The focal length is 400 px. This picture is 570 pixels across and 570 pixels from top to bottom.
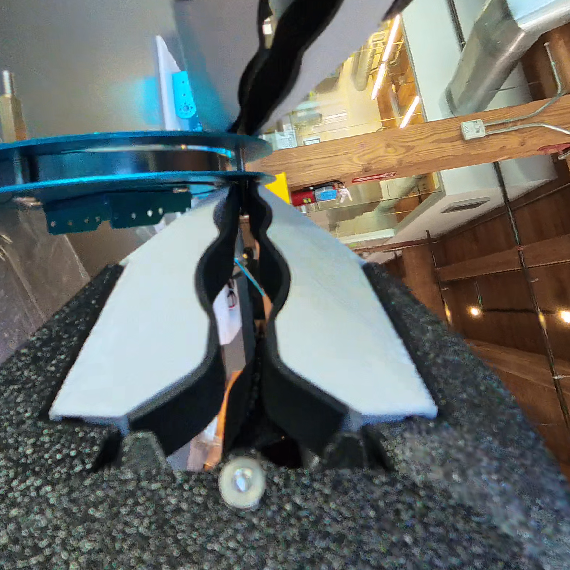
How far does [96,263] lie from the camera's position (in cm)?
23.4

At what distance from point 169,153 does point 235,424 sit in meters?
0.120

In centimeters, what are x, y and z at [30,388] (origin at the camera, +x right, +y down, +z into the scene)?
(-4.3, 1.7, 6.6)

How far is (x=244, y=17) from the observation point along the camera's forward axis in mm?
92

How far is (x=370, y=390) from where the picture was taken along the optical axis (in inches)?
2.83

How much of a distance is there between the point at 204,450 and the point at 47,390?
354 mm

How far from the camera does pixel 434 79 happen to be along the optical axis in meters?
4.227

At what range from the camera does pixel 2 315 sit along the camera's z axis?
0.512 feet

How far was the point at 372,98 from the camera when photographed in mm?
4637

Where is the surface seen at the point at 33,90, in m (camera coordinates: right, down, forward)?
(-0.132, -0.101, 0.184)

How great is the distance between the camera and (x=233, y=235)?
0.120 meters

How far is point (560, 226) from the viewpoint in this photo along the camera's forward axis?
4.342m

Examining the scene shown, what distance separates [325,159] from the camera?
8.919ft

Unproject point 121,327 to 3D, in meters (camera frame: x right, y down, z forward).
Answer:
(-0.033, 0.008, 0.078)

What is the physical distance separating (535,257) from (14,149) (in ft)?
16.033
